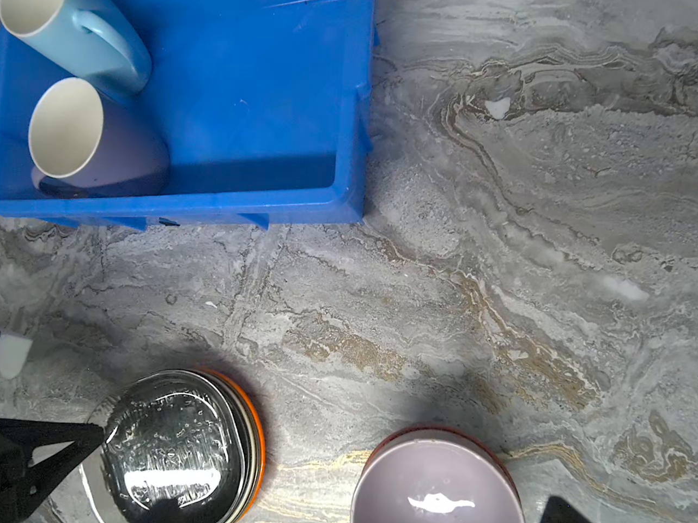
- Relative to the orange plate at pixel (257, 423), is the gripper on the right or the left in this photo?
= right
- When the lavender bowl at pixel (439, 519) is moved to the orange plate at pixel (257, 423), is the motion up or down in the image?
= up
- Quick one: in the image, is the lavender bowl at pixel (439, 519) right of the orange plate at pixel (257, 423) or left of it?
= right
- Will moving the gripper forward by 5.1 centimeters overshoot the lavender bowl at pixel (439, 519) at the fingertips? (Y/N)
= N
